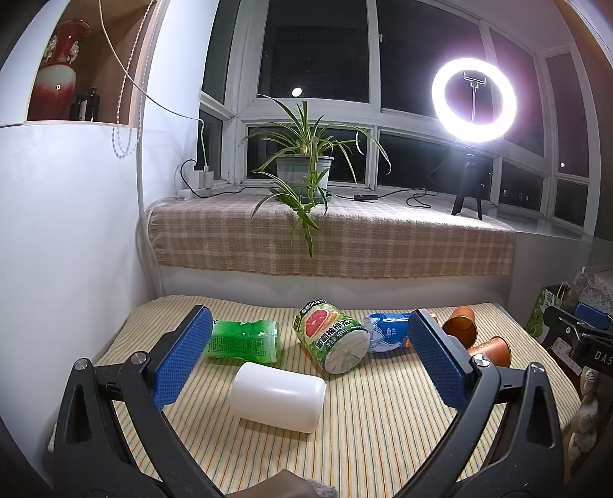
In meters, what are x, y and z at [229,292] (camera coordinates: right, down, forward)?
(-0.175, 0.109, 0.504)

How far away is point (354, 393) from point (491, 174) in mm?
1589

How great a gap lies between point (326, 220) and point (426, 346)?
381 mm

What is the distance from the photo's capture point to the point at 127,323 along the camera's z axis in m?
0.363

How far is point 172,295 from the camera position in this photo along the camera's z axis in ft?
1.679

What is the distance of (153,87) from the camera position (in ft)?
1.248

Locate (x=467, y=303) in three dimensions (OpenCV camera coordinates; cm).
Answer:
(43.4, 16.1, 51.7)

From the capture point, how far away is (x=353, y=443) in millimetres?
195

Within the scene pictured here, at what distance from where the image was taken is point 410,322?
10.1 cm

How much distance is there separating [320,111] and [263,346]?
1105 millimetres

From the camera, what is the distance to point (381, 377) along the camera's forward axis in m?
0.299

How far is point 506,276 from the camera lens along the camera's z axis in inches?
19.75

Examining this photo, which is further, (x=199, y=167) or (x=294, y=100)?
(x=294, y=100)

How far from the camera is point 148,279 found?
485mm

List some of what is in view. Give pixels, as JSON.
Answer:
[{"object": "red vase", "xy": [57, 77]}]

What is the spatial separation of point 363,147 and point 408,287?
0.879 metres

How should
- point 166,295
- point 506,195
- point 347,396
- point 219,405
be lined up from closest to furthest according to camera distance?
1. point 219,405
2. point 347,396
3. point 166,295
4. point 506,195

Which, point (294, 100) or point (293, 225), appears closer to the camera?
point (293, 225)
